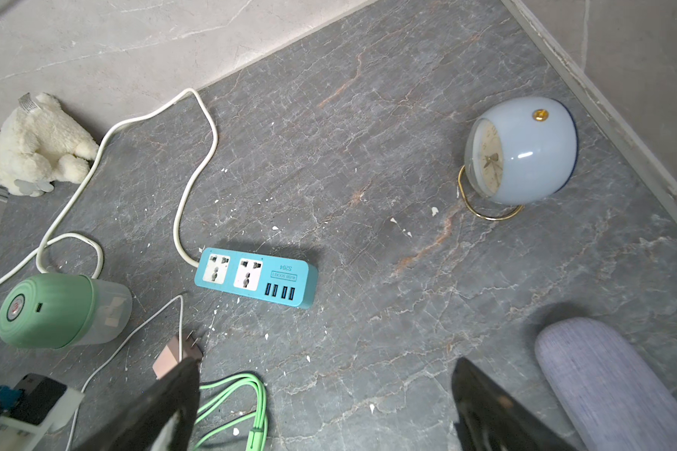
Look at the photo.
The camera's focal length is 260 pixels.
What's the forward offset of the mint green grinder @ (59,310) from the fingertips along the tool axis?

0.163 m from the fingertips.

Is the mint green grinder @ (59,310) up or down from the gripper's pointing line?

Shift down.

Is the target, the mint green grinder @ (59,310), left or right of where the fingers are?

The mint green grinder @ (59,310)? left.

